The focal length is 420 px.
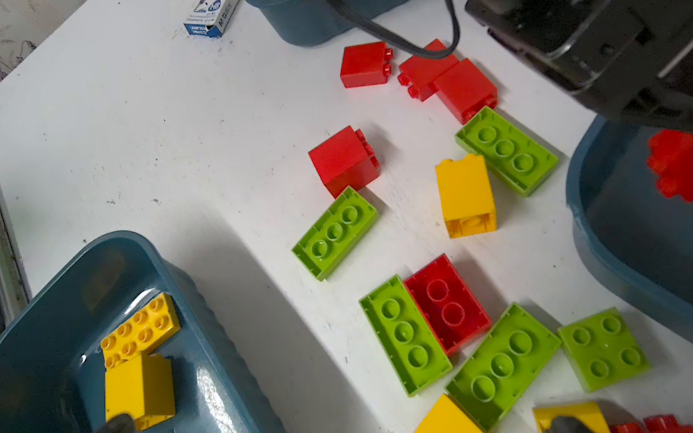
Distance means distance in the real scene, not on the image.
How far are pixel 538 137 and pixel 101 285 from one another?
0.349m

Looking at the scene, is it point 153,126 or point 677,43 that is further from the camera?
point 153,126

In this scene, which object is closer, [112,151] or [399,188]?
[399,188]

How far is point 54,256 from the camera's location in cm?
41.7

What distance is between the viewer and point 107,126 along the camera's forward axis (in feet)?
1.528

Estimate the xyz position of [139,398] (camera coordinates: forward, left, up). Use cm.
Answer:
(28.7, 14.0, -11.5)

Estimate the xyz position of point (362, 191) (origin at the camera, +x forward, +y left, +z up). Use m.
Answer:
(0.330, -0.013, 0.019)

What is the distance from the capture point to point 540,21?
12.5 cm

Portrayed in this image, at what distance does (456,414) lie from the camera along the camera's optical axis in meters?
0.226

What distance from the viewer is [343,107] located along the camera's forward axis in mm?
366

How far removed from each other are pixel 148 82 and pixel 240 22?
124 mm

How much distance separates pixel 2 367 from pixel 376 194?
0.984 ft

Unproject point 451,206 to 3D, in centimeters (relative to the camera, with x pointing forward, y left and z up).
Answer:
(26.9, -6.6, 0.6)

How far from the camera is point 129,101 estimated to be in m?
0.469

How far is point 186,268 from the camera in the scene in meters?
0.358

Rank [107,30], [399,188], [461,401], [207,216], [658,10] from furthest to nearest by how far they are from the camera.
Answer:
[107,30], [207,216], [399,188], [461,401], [658,10]

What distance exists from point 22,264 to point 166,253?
0.621ft

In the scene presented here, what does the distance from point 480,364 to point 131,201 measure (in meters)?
0.343

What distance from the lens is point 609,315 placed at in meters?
0.228

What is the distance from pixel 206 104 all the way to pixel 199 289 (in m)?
0.183

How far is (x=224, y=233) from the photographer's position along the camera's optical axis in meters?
0.359

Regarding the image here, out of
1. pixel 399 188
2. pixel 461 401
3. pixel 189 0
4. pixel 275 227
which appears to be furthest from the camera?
pixel 189 0

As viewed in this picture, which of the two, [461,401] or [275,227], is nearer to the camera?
[461,401]
